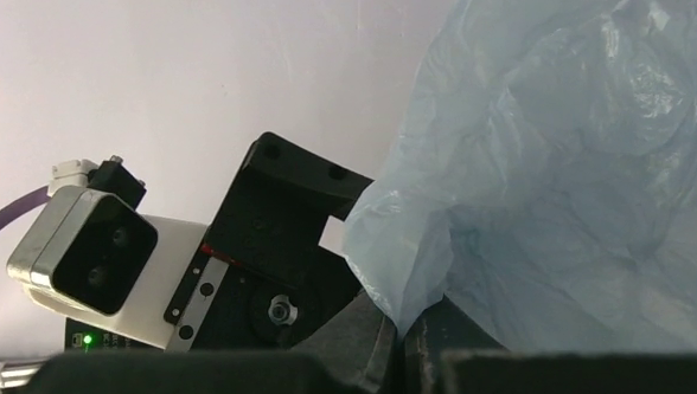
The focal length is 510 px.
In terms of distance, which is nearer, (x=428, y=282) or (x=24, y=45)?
(x=428, y=282)

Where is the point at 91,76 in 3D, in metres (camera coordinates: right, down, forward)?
(-0.351, -0.167, 0.747)

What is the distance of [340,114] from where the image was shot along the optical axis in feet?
2.56

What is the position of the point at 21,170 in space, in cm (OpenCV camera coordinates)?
(-46.7, -3.8, 79.1)

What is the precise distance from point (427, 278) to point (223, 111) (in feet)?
2.33

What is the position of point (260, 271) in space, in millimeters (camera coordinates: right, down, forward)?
(-40, 34, 243)

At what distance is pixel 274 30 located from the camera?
734 millimetres

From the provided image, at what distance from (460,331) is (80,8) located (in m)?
0.78

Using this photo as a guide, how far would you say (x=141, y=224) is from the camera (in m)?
0.23

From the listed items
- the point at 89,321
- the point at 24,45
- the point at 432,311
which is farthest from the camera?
the point at 24,45

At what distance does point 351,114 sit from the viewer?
2.558 feet

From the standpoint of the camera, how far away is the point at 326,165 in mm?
248

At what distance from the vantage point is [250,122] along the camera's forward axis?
77.9 centimetres

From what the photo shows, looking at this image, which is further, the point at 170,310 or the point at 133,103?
the point at 133,103

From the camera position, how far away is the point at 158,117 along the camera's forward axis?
2.527 feet

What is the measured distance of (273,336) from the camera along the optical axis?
243mm

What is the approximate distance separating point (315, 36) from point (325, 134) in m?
0.14

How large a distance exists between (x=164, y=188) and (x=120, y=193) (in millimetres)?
605

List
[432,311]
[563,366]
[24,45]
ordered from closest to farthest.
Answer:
[563,366]
[432,311]
[24,45]

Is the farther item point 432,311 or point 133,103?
point 133,103

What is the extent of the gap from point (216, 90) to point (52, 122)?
0.23 metres

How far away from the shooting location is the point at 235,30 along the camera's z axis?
2.400 ft

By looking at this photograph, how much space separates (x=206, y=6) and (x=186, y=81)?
0.11 meters
